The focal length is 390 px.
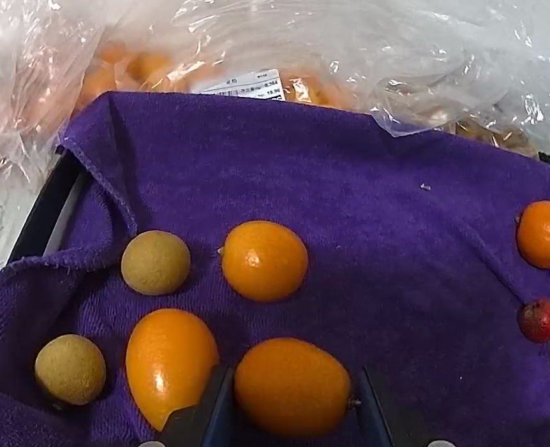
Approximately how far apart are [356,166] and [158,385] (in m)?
0.175

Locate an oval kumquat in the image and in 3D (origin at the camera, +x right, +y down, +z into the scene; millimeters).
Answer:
[293,386], at (5, 45, 102)

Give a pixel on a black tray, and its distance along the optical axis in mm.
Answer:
(46, 210), 147 mm

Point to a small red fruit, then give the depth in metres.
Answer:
[541, 320], 0.160 metres

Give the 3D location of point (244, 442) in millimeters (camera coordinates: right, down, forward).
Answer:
(-11, 74, 118)

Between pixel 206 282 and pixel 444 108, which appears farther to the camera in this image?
pixel 444 108

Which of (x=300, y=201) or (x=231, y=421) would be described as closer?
(x=231, y=421)

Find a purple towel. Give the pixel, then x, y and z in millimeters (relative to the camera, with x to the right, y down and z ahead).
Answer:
(366, 191), at (54, -20, 230)

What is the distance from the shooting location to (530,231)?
200 mm

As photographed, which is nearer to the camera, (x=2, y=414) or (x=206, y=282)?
(x=2, y=414)

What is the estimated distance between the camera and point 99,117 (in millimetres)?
192

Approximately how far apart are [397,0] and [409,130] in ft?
0.388

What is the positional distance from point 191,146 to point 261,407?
0.514ft

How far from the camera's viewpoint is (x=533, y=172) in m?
0.242

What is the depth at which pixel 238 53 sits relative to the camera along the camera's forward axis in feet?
0.785

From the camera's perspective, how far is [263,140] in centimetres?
22.4

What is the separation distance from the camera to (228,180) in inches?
8.45

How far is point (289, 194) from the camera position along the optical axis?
8.48 inches

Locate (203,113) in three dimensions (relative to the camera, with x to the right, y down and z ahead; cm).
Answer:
(-4.0, -6.3, 21.6)

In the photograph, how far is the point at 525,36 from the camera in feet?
0.776

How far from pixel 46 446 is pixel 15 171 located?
172 millimetres
